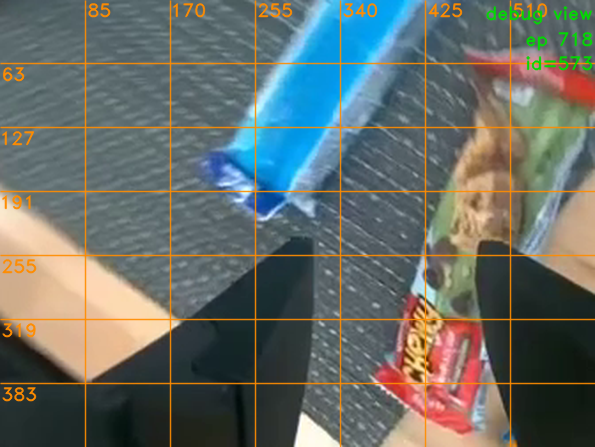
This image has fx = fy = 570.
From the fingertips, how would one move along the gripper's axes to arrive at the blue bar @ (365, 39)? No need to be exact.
Looks like 0cm left, 3cm up and 9cm forward.
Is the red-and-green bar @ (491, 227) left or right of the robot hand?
My answer: right.
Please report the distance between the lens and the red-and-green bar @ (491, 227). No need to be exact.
18cm from the camera.
